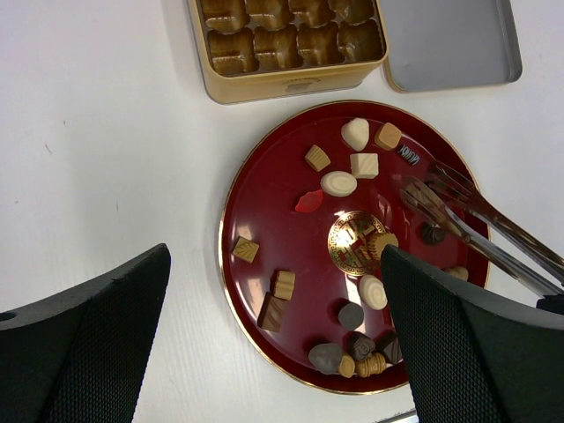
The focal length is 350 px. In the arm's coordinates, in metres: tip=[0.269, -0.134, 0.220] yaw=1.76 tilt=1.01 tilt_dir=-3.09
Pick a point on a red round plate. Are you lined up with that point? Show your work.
Red round plate: at (275, 176)
Spot straight below the gripper: (235, 254)
Error right in the picture: about 0.041 m
Error up in the picture: about 0.081 m
Picture right, in the arm's axes = (cos(yaw), sin(yaw)) = (cos(1.76), sin(1.76)) = (-0.188, 0.982)
Picture up, in the arm's axes = (-sin(yaw), cos(yaw)) = (-0.982, -0.188)
Move = error right * picture right + error up * picture up = 0.041 * (-0.188, 0.982) + 0.081 * (-0.982, -0.188) = (-0.087, 0.025) m
Goal = tip + move = (0.269, -0.134) + (-0.087, 0.025) = (0.182, -0.109) m
Distance to move = sqrt((-0.087)^2 + 0.025^2) = 0.091 m
Lined up (within 0.02 m)? 0.091 >= 0.02, so no
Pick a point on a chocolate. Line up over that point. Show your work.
Chocolate: at (361, 345)
Spot straight below the gripper: (235, 254)
Error right in the picture: about 0.130 m
Error up in the picture: about -0.092 m
Picture right, in the arm's axes = (cos(yaw), sin(yaw)) = (cos(1.76), sin(1.76)) = (-0.188, 0.982)
Picture up, in the arm's axes = (-sin(yaw), cos(yaw)) = (-0.982, -0.188)
Move = error right * picture right + error up * picture up = 0.130 * (-0.188, 0.982) + (-0.092) * (-0.982, -0.188) = (0.066, 0.145) m
Goal = tip + move = (0.269, -0.134) + (0.066, 0.145) = (0.335, 0.011) m
Distance to move = sqrt(0.066^2 + 0.145^2) = 0.159 m
Already lined up (within 0.02 m)? 0.159 >= 0.02, so no
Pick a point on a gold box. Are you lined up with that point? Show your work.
Gold box: at (263, 48)
Spot straight below the gripper: (235, 254)
Error right in the picture: about 0.024 m
Error up in the picture: about 0.209 m
Picture right, in the arm's axes = (cos(yaw), sin(yaw)) = (cos(1.76), sin(1.76)) = (-0.188, 0.982)
Picture up, in the arm's axes = (-sin(yaw), cos(yaw)) = (-0.982, -0.188)
Move = error right * picture right + error up * picture up = 0.024 * (-0.188, 0.982) + 0.209 * (-0.982, -0.188) = (-0.210, -0.016) m
Goal = tip + move = (0.269, -0.134) + (-0.210, -0.016) = (0.059, -0.150) m
Distance to move = sqrt((-0.210)^2 + (-0.016)^2) = 0.211 m
Lined up (within 0.02 m)? 0.211 >= 0.02, so no
